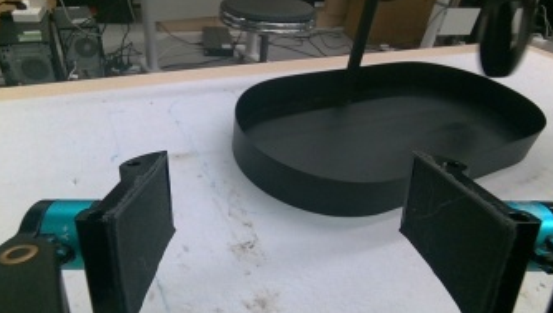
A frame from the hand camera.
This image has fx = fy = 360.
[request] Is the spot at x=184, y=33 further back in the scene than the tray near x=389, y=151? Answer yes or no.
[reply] Yes
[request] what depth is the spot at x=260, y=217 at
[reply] 230 mm.
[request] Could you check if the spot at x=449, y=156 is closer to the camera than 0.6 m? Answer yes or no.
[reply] Yes
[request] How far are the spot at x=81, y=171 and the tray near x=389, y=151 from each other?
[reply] About 243 mm, straight-line.
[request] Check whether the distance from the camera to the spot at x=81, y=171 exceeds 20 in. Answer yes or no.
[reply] No
